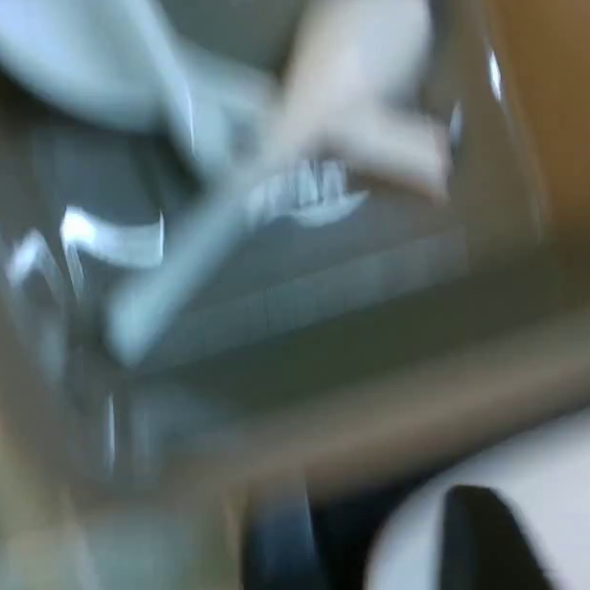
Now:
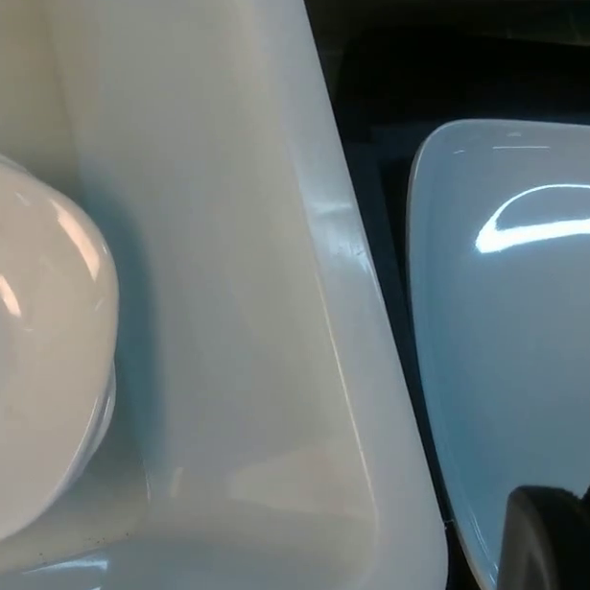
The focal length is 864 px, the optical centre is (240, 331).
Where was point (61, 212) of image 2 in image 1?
out of view
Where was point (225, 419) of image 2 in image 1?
out of view
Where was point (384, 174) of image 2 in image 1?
[361, 542]
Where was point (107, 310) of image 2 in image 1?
out of view
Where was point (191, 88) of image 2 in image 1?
out of view
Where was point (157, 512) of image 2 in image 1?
out of view
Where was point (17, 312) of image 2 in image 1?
out of view
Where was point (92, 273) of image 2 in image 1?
out of view
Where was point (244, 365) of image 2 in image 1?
out of view
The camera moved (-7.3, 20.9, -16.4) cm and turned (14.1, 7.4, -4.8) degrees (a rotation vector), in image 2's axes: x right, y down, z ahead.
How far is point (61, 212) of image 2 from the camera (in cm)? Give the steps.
Same point in image 1: out of view, so can't triangulate
Depth ≈ 29.1 cm
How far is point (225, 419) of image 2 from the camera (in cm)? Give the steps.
Same point in image 1: out of view, so can't triangulate
Depth ≈ 28.1 cm
